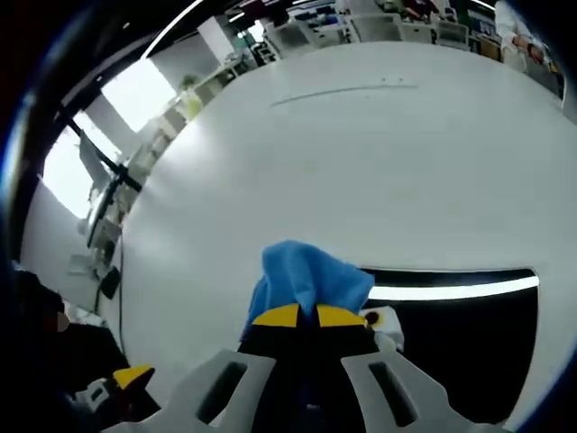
[INFO] depth at the spot at pixel (441, 135): 6.5 inches
[INFO] the spot at pixel (310, 91)/the spot at pixel (409, 275) farther from lens: the spot at pixel (310, 91)
[INFO] the spot at pixel (332, 113) ↔ the spot at pixel (409, 275) distance: 9.7 inches
[INFO] spatial distance the spot at pixel (441, 135) to the spot at pixel (215, 226): 11.8 inches
[INFO] the spot at pixel (215, 226) z distance from camera: 8.5 inches
[INFO] sensor-to-spot at pixel (338, 271) distance: 4.7 inches
[INFO] distance the spot at pixel (380, 171) to the spot at pixel (310, 91): 10.7 inches
